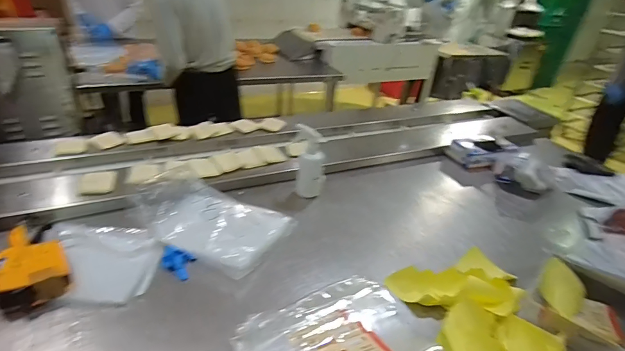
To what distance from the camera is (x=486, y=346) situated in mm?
704

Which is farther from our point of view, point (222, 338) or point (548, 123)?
point (548, 123)

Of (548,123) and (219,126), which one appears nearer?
(219,126)

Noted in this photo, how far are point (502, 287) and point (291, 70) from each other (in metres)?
2.109

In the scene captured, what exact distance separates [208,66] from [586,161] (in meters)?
1.634

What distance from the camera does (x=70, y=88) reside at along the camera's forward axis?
1.268m

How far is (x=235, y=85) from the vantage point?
1.862 m

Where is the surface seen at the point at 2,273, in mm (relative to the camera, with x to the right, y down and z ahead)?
(-594, 189, 687)

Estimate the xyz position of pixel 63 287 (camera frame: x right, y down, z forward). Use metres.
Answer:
(-0.506, 0.228, 0.730)

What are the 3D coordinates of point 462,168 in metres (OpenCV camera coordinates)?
(0.557, -0.025, 1.399)

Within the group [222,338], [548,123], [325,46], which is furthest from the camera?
[325,46]

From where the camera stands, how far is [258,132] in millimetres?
1403

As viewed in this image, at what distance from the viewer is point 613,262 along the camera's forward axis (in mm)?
1004

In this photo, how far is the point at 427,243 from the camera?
1.018m

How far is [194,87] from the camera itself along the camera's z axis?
1.769m

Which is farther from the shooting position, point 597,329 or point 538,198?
point 538,198

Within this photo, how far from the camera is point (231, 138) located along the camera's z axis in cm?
136.6

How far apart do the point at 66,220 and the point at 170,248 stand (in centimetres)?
29.6

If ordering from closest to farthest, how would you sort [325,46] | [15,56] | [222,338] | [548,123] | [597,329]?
[222,338] → [597,329] → [15,56] → [548,123] → [325,46]

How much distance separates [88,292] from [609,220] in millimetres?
1316

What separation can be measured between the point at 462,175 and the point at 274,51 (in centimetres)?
166.5

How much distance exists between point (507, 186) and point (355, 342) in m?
0.900

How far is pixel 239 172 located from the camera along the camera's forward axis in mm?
1173
